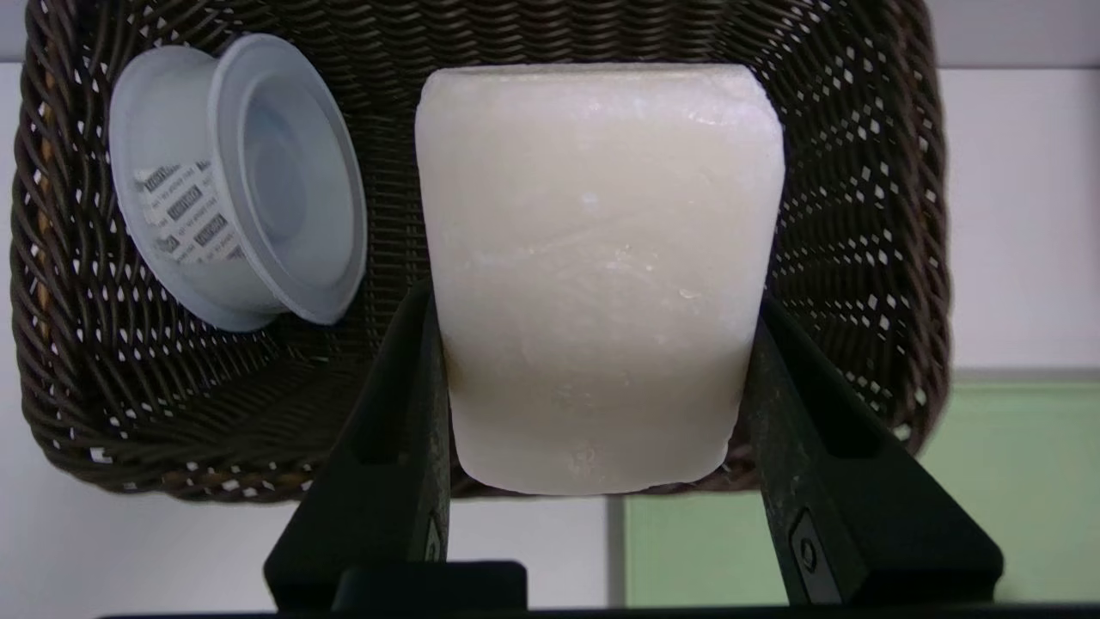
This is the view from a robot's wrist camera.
(1) i wonder if the pale white soap-like block at pixel 597,259 is wider than 3cm
Reply YES or NO.
Solution: YES
(2) For this image, determine the depth of the white plastic cup at pixel 232,186.
Solution: The white plastic cup at pixel 232,186 has a depth from the camera of 17cm.
